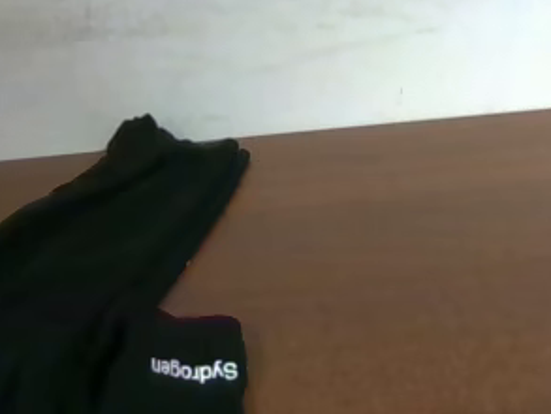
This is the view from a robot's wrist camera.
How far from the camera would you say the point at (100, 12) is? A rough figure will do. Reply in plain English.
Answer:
Relative to the camera, the point at (100, 12) sits at a depth of 0.56 m.
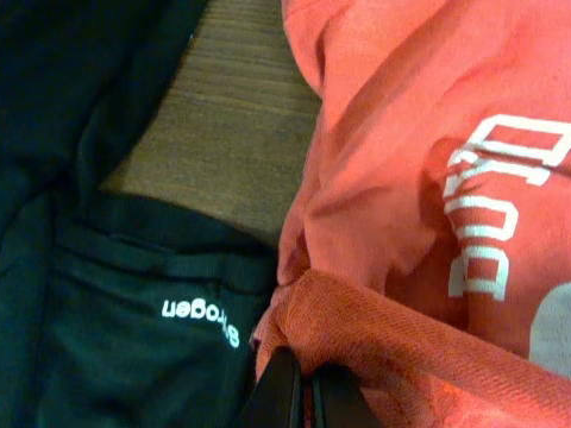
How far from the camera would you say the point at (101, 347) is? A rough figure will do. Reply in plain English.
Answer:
Relative to the camera, the point at (101, 347) sits at a depth of 0.19 m.
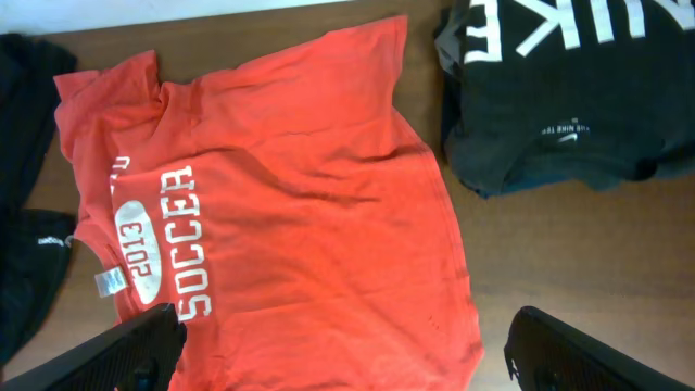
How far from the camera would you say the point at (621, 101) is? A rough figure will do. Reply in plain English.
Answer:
Relative to the camera, the point at (621, 101) sits at a depth of 0.37 m.
